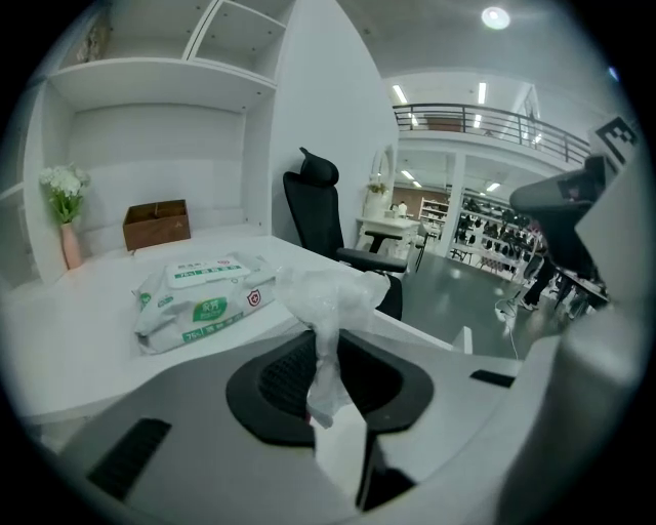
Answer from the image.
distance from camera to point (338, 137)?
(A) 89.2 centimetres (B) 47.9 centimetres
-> A
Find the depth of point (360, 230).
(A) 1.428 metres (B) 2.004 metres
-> A
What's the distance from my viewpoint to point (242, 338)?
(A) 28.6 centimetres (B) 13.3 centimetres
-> B
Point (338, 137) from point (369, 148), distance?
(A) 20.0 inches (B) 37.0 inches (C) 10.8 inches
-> A
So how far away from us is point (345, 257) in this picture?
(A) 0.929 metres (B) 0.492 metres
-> B
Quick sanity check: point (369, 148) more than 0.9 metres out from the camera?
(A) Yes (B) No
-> A
